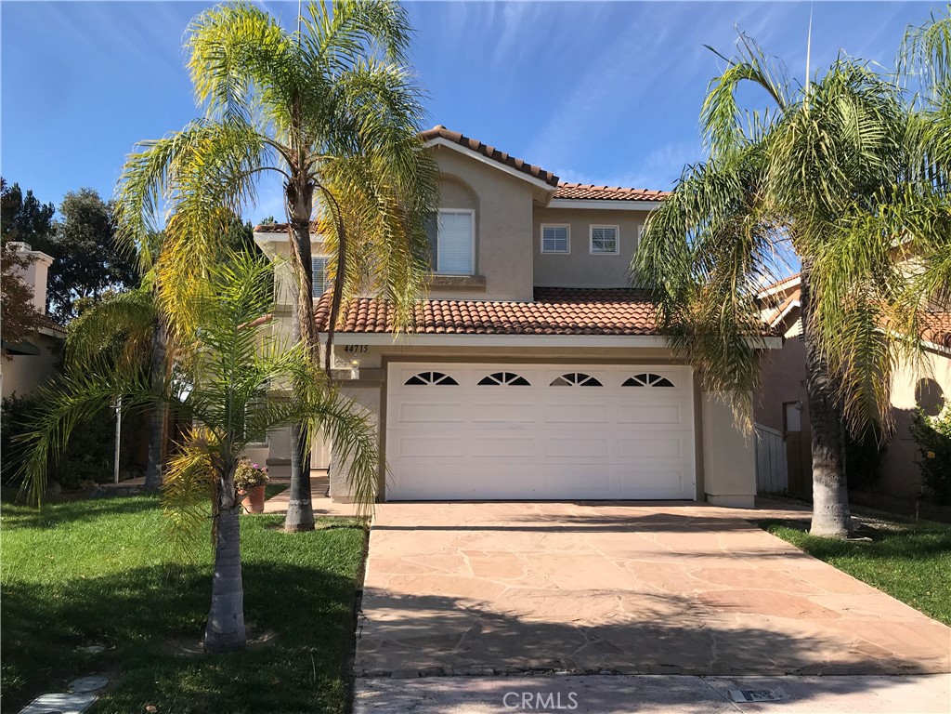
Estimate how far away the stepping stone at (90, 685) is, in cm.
497.3
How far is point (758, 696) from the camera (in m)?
5.094
